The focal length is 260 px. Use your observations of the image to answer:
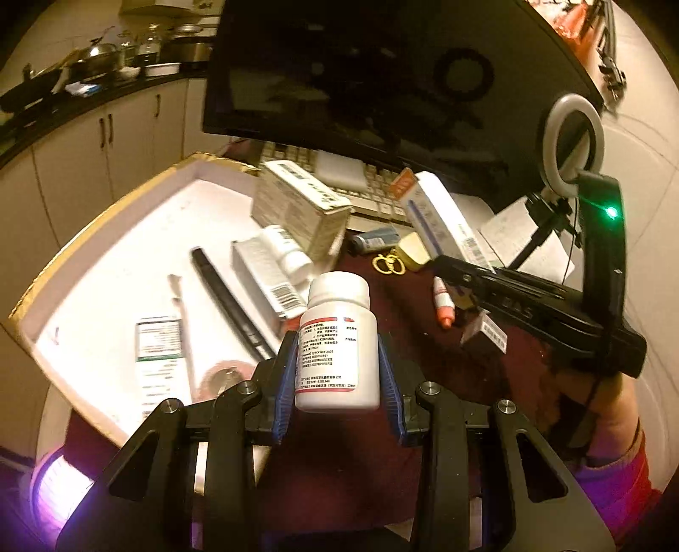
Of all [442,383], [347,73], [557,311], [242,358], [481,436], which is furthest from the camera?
[347,73]

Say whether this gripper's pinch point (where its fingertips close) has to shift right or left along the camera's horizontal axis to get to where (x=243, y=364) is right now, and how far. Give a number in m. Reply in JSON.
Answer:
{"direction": "left", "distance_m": 0.061}

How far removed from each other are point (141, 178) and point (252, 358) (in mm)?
1363

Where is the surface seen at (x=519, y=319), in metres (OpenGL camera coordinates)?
(0.095, -0.022, -0.111)

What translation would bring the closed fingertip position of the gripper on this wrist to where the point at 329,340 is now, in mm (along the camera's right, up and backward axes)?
(-3, 11, 36)

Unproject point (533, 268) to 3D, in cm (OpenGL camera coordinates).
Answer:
(34.5, 1.5, -36.5)

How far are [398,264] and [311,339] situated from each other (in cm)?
25.0

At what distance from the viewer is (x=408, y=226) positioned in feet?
1.271

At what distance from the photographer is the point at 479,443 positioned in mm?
62

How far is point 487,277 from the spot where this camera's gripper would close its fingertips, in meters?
0.100

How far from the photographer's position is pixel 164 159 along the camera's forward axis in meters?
1.154

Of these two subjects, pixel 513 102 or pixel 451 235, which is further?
pixel 513 102

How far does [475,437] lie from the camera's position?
0.204 feet

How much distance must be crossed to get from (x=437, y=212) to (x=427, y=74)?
0.263m

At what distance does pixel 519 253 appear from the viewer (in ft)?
1.114

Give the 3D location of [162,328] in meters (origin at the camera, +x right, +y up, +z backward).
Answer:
(-0.111, -0.032, -0.137)

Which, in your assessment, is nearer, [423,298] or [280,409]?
[280,409]

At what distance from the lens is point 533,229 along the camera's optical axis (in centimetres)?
37.7

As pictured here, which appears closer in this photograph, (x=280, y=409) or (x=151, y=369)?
(x=280, y=409)

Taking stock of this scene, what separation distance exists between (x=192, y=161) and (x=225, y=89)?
128 mm

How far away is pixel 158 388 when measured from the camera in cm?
11.2

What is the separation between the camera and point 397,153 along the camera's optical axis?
398 millimetres

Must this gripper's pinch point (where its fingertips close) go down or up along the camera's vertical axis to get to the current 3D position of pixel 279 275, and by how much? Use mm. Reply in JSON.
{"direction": "up", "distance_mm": 36}

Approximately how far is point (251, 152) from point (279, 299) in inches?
11.83

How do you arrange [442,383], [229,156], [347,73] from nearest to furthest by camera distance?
[442,383] → [347,73] → [229,156]

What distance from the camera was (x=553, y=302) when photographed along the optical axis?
10.6cm

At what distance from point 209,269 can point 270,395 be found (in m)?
0.164
